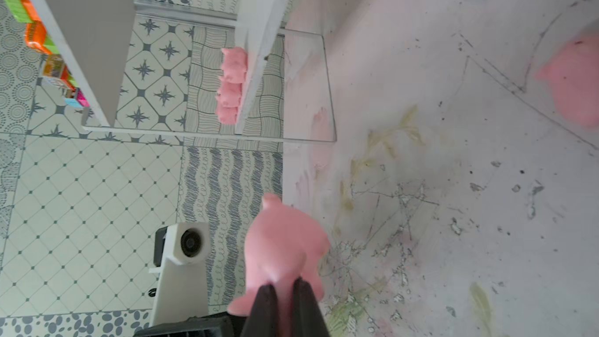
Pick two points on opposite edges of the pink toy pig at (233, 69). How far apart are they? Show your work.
Physical size ≈ 3.8 cm
Edge pixels: (233, 48), (233, 82)
Size in pixels = 82 - 48 = 34 px
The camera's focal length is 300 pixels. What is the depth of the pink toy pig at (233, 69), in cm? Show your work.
Distance = focal length × physical size / size in pixels = 300 × 3.8 / 34 = 33.5 cm
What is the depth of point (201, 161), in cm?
75.8
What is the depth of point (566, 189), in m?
0.175
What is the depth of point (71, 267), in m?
0.644
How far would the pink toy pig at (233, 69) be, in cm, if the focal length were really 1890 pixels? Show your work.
Distance = focal length × physical size / size in pixels = 1890 × 3.8 / 34 = 211.2 cm
